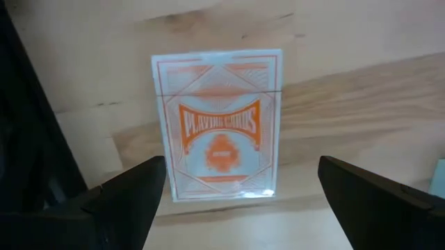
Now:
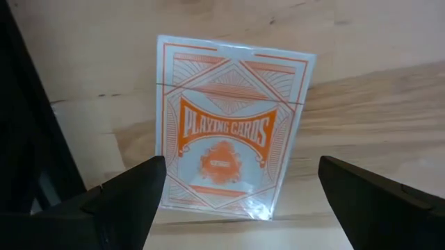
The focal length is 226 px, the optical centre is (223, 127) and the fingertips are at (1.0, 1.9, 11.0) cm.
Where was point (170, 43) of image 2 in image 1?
[163, 61]
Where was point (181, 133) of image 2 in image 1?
[183, 134]
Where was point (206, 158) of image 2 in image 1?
[208, 151]
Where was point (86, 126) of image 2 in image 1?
[86, 132]
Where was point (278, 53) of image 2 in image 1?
[251, 53]
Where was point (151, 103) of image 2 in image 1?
[151, 111]
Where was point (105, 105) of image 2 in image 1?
[103, 113]
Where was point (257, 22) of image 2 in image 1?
[232, 37]
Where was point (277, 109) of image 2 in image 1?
[260, 99]
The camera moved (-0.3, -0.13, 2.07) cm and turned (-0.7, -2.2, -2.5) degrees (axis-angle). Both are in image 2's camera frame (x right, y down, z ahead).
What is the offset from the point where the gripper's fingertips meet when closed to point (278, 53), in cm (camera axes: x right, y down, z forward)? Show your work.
Match in image 1: (251, 53)
Lens distortion: small
With the camera's turn undone = (251, 53) rotated by (0.7, 2.2, 2.5) degrees = (263, 51)
Parallax in x = 263 - 278 = -15 px
Pixels from centre = 263 - 223 = 40 px
Depth = (focal length × move right - pixels from centre × move ahead) / parallax = (226 × (-0.3) - 40 × 2.07) / (-15) = (-67.8 - 82.8) / (-15) = -150.6 / (-15) = 10.0 cm
Right of the camera = (x - centre x) × depth / focal length = (278 - 223) × 10.0 / 226 = 2.4 cm
Down from the camera = (y - centre y) × depth / focal length = (53 - 127) × 10.0 / 226 = -3.3 cm
Offset = (right, down, depth) - fingertips = (2.4, -3.3, 10.0) - (1.0, 1.9, 11.0) = (1.4, -5.2, -1.0) cm
Would the fingertips close on that exact spot? no
